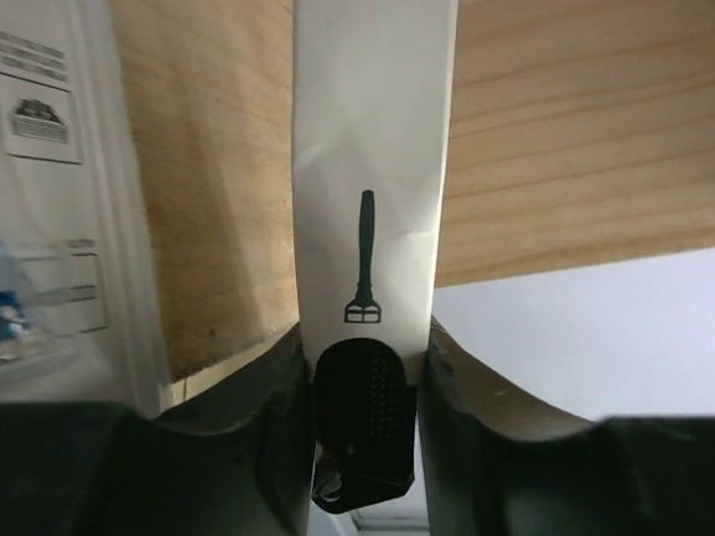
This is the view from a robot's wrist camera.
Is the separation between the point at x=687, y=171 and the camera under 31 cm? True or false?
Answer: True.
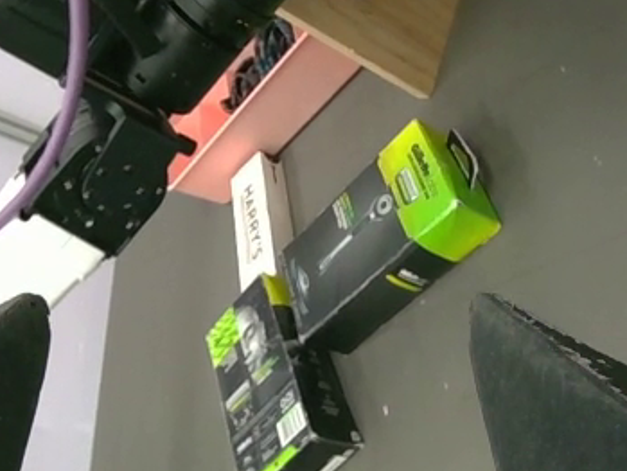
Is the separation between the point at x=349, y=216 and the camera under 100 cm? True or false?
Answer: True.
